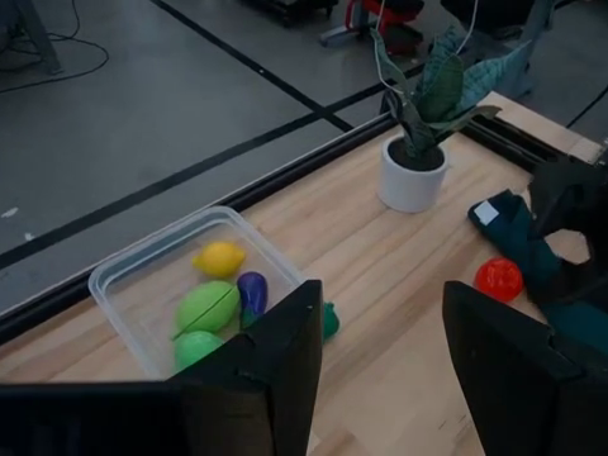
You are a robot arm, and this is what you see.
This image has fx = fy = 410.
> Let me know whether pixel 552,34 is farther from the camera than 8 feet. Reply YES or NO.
YES
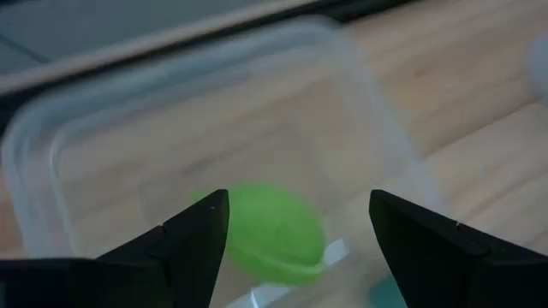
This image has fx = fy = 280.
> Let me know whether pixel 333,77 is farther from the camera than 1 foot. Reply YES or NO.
NO
